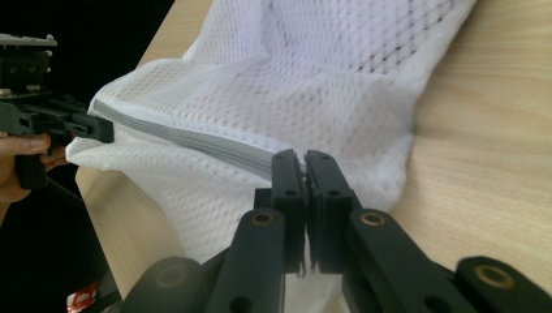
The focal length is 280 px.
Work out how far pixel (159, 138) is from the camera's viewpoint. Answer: 20.6 cm
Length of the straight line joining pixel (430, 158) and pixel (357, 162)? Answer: 3.7 cm
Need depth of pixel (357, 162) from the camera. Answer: 16.0 cm
